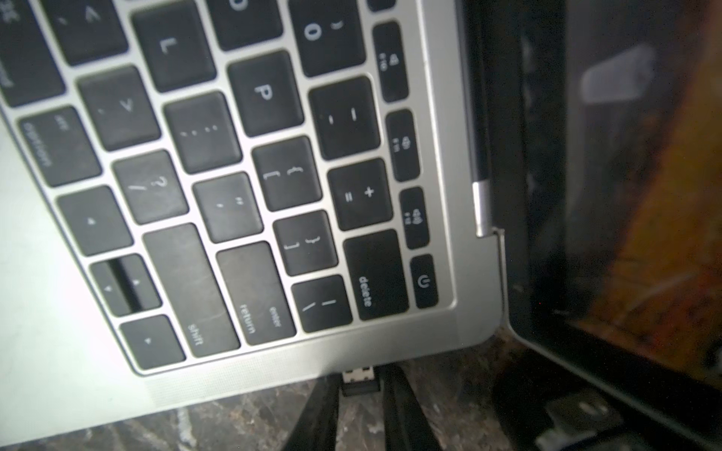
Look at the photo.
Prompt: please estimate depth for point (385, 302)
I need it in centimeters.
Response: 8.1

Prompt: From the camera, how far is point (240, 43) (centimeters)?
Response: 6.2

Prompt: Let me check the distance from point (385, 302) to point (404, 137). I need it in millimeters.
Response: 47

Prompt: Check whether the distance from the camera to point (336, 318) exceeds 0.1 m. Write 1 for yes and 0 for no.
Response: 0

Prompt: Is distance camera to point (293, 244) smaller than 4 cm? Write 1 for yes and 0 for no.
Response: 0

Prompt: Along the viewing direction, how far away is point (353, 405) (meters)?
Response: 0.100

